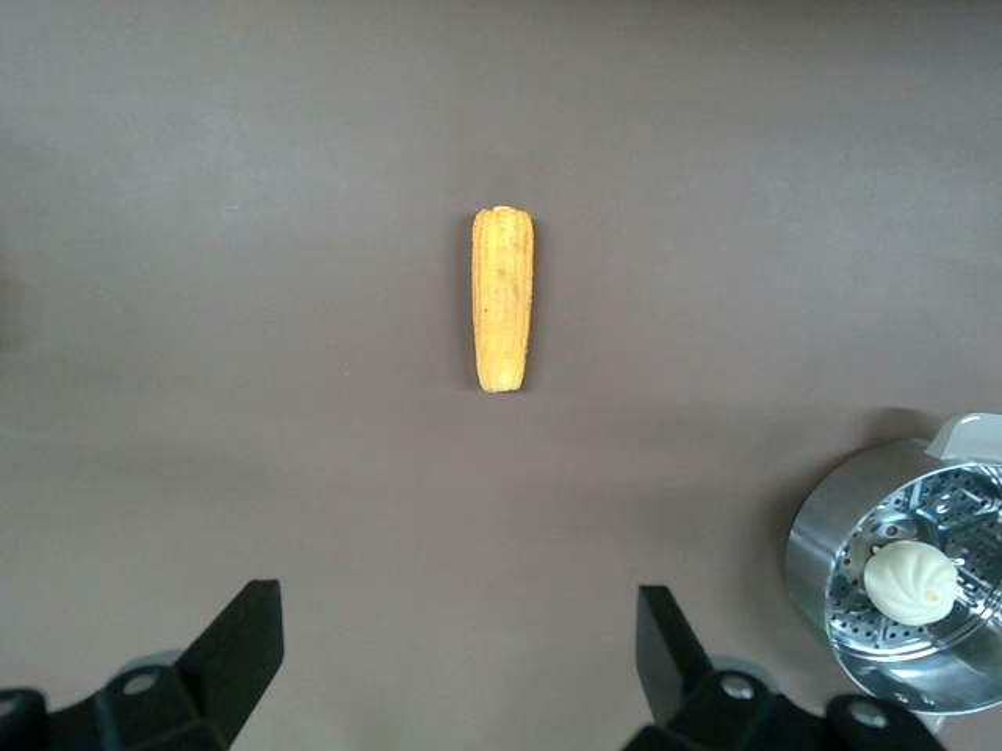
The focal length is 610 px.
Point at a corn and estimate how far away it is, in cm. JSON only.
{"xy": [503, 230], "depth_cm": 49.1}
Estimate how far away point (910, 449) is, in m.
0.55
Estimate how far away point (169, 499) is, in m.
0.57
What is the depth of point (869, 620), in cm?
60.4
